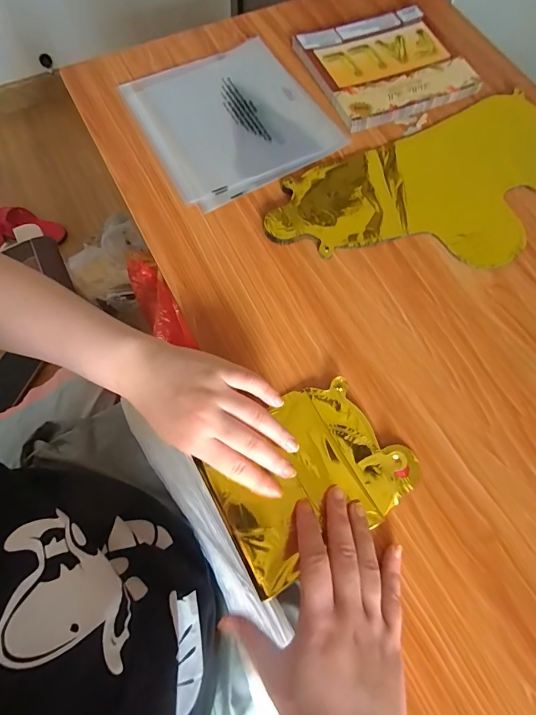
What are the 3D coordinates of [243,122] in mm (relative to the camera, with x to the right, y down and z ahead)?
(-30, -284, 438)

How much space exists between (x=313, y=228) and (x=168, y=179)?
180mm

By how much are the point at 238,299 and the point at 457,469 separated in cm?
25.2

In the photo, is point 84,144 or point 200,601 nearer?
point 200,601

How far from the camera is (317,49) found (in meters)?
0.46

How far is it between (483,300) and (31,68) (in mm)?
1802

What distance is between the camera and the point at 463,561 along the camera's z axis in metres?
0.30

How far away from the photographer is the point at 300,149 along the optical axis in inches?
16.65

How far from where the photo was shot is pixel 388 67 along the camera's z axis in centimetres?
46.2

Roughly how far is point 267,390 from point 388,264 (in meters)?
0.20

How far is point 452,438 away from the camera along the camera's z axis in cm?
33.1

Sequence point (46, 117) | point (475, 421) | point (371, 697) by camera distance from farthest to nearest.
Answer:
point (46, 117) → point (475, 421) → point (371, 697)

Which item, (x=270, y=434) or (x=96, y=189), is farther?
(x=96, y=189)

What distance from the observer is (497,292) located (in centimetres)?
38.2

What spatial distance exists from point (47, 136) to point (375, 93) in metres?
1.55

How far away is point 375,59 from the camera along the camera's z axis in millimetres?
461

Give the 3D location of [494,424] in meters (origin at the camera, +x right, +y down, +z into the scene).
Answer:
(0.209, 0.062, 0.338)

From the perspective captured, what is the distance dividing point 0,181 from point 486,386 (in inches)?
75.88

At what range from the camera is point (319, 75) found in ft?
1.49

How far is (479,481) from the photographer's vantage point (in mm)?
318

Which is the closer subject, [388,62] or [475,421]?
[475,421]

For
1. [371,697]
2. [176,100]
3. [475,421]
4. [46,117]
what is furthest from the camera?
[46,117]

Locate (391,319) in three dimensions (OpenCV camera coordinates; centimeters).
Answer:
(12.4, -3.8, 36.7)
